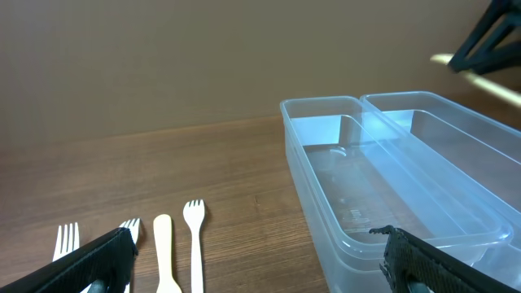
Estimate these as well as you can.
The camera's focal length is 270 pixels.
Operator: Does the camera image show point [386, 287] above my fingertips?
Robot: No.
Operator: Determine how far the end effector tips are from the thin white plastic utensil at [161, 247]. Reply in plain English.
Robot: The distance from the fingertips to the thin white plastic utensil at [161, 247] is 25.5 cm.
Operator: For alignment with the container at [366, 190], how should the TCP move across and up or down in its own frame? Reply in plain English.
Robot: To center the container at [366, 190] on the tool axis, the gripper moves 15.5 cm right and 15.4 cm down.
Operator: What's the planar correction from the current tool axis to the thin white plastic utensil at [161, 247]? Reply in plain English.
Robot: The in-plane displacement from the gripper axis to the thin white plastic utensil at [161, 247] amounts to 11.6 cm left and 16.9 cm down.
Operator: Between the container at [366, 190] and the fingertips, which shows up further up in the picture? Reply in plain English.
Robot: In the picture, the container at [366, 190] appears further up.
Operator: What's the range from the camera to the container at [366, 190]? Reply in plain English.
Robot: The camera is separated from the container at [366, 190] by 38.6 cm.
